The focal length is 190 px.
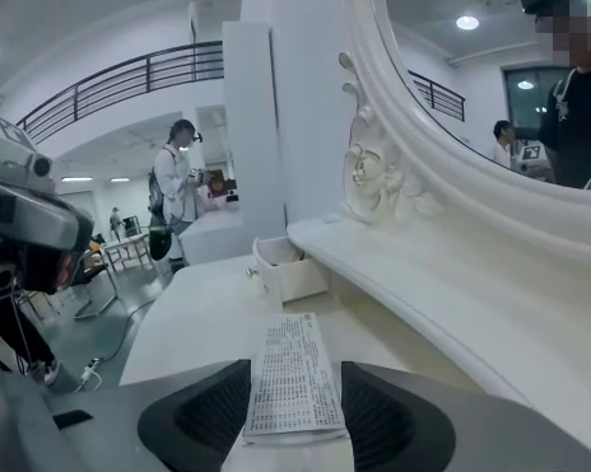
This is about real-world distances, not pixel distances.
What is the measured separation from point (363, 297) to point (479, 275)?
0.165 m

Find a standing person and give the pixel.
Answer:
(172, 182)

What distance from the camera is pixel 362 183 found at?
0.308 m

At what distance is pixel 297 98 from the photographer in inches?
25.76

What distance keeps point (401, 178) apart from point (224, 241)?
0.977 metres

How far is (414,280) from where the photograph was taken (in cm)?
15.6

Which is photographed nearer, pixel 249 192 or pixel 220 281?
pixel 220 281

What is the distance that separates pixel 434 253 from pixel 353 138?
0.829 feet

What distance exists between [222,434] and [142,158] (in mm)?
5035

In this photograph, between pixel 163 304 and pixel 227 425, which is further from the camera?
pixel 163 304

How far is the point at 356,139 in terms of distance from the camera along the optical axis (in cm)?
33.3

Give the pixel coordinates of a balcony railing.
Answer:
(138, 73)

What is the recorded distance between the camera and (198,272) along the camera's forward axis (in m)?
0.445

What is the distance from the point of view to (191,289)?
36.4 centimetres

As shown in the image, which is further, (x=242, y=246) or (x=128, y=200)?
(x=128, y=200)

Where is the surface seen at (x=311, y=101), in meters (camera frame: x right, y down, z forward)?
(0.045, -0.413, 0.540)

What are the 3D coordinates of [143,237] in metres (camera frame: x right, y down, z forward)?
(-2.729, -0.063, 2.979)

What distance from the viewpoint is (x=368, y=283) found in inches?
6.47

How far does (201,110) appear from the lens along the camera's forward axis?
2.793 meters
